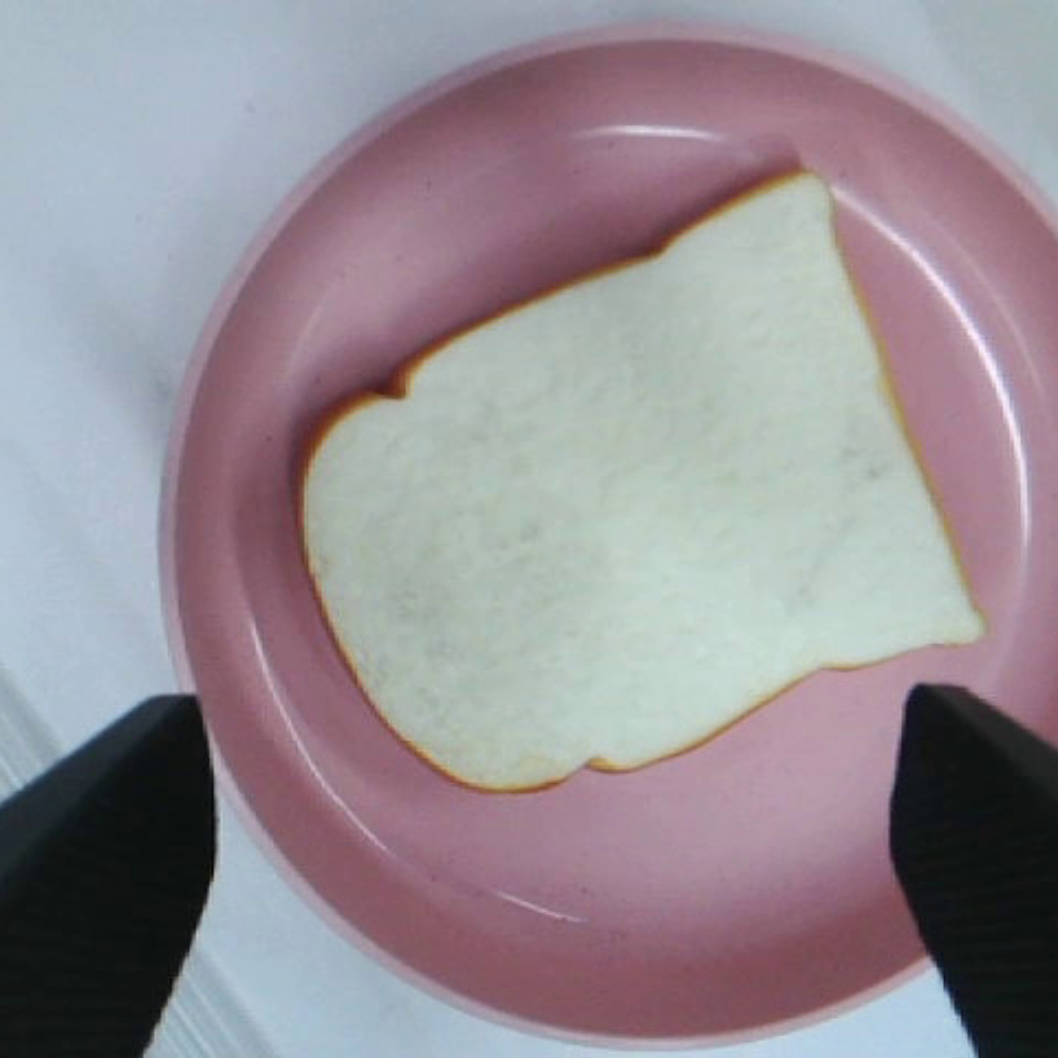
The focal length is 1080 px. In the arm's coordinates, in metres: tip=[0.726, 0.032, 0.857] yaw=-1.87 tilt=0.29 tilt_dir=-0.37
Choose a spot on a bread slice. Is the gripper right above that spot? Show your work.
Bread slice: at (635, 505)
Where the gripper would land: (529, 599)
Gap right in the image ≈ 0.021 m
Gap up in the image ≈ 0.019 m
Image right, in the arm's axes = (cos(yaw), sin(yaw)) = (cos(-1.87), sin(-1.87)) = (-0.295, -0.956)
Image up, in the arm's axes = (-sin(yaw), cos(yaw)) = (0.956, -0.295)
Move = gap right × image right + gap up × image up = 0.021 × (-0.295, -0.956) + 0.019 × (0.956, -0.295) = (0.012, -0.026) m
Goal = tip + move = (0.726, 0.032) + (0.012, -0.026) = (0.738, 0.006) m
Length of the move = √(0.012² + (-0.026)²) = 0.029 m
Lined up (within 0.02 m)? 0.029 ≥ 0.02, so no
